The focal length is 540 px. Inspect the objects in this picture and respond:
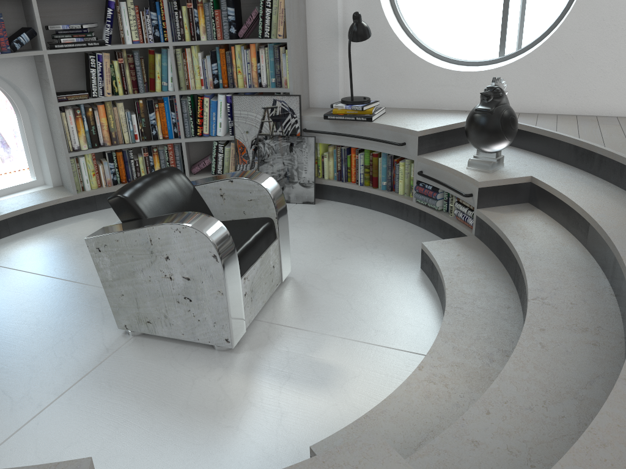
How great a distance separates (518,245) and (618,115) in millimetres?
1809

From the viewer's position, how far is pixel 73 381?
95.9 inches

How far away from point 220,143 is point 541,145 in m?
2.52

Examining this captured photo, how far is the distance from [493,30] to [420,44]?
20188mm

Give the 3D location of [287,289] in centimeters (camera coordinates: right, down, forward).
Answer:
(-15, 41, 314)

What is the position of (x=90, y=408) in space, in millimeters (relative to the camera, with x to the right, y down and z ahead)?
(-932, 797, 2272)

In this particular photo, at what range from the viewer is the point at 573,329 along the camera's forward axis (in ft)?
6.81

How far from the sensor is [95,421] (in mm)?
2200

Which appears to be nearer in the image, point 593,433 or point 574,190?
point 593,433

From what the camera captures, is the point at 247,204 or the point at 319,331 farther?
the point at 247,204

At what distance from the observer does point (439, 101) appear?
4337mm

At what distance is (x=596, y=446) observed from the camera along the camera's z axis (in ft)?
4.33

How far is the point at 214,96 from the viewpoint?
182 inches

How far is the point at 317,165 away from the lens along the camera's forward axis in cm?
447

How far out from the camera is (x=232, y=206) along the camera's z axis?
306 centimetres

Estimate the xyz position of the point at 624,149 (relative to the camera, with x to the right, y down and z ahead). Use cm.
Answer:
(178, -39, 310)

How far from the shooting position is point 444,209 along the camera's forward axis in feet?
12.1

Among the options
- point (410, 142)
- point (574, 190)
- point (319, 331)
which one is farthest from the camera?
point (410, 142)

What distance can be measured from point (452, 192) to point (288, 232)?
1.13 meters

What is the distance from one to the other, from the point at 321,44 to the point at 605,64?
2.10m

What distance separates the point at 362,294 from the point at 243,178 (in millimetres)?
930

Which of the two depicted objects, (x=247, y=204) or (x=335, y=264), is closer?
(x=247, y=204)

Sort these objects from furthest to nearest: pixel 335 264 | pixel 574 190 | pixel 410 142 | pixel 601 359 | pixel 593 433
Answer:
pixel 410 142, pixel 335 264, pixel 574 190, pixel 601 359, pixel 593 433
